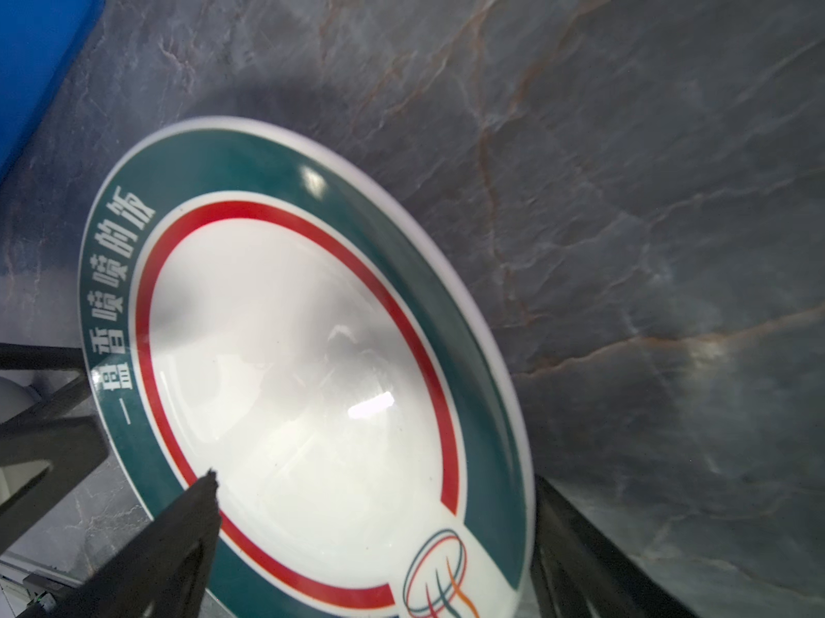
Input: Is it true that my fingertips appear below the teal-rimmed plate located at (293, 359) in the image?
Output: yes
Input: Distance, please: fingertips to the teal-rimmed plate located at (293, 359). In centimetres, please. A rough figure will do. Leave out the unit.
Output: 5
